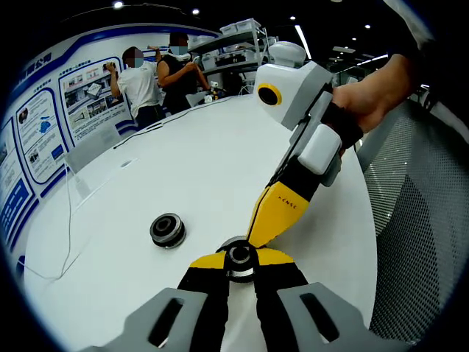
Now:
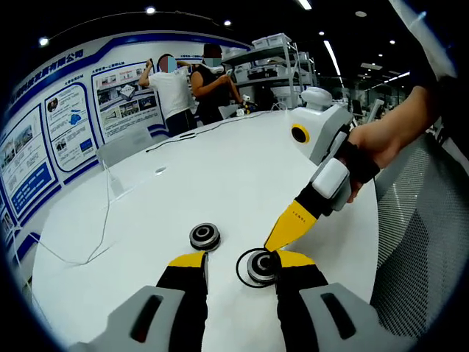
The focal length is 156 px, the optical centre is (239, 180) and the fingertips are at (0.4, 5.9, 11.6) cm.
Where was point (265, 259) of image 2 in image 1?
[243, 250]
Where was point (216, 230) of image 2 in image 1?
[178, 221]
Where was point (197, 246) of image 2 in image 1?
[159, 242]
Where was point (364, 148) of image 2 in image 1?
[350, 111]
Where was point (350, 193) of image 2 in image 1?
[339, 164]
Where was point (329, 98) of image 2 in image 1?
[303, 54]
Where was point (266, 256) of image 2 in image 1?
[245, 248]
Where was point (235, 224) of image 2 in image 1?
[201, 212]
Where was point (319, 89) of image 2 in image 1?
[291, 43]
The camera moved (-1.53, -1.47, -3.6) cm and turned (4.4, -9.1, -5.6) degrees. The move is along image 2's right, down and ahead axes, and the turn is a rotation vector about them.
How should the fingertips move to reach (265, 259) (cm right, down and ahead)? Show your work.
In image 1: (243, 250)
Lens distortion: too large to triangulate
Depth ≈ 15.1 cm
Right of the camera ≈ 2.8 cm
Down from the camera ≈ 8.5 cm
From the fingertips = (right, down, depth) − fingertips = (2.8, 8.5, 15.1) − (0.4, 5.9, 11.6) = (2.4, 2.6, 3.5) cm
Would the fingertips close on that exact spot? no
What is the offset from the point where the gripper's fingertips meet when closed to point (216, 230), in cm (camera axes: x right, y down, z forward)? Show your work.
In image 1: (178, 221)
Lens distortion: too large to triangulate
Depth ≈ 20.2 cm
Right of the camera ≈ -3.1 cm
Down from the camera ≈ 6.8 cm
From the fingertips = (right, down, depth) − fingertips = (-3.1, 6.8, 20.2) − (0.4, 5.9, 11.6) = (-3.5, 0.9, 8.6) cm
Would the fingertips close on that exact spot? no
